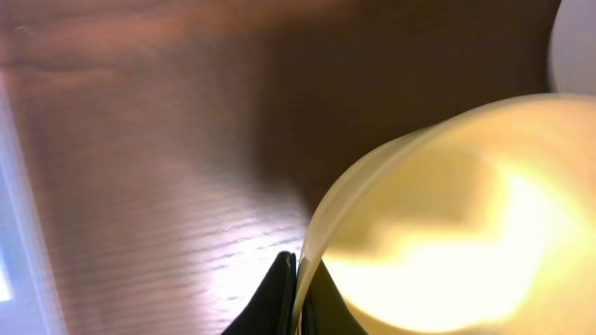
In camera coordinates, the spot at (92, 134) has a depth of 13.3 centimeters.
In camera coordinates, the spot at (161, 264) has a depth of 14.0 centimeters.
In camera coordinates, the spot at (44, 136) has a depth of 13.4 centimeters.
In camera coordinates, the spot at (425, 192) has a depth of 12.3 centimeters.
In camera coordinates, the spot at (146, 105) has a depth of 13.0 centimeters.
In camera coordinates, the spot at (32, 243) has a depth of 13.9 centimeters.
